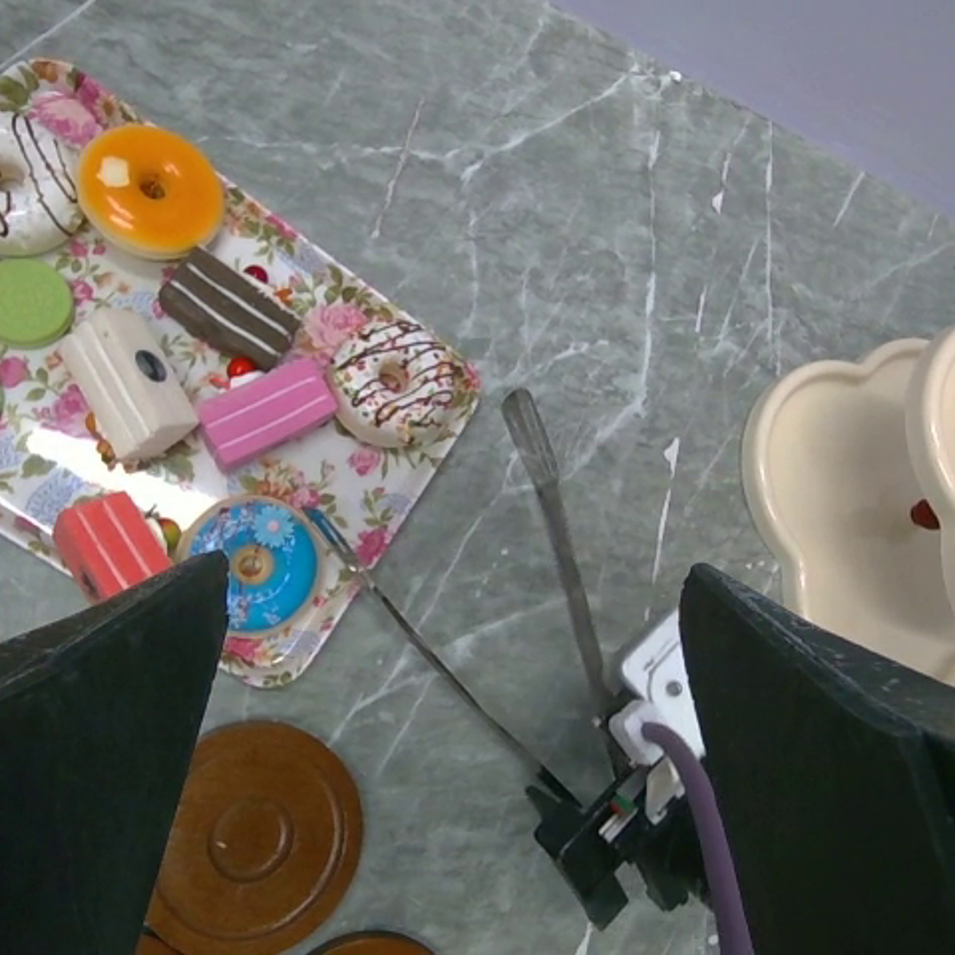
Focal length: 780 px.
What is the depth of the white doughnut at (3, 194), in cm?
37.1
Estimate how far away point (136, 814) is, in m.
0.11
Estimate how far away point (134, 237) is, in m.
0.38
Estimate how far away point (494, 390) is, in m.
0.47
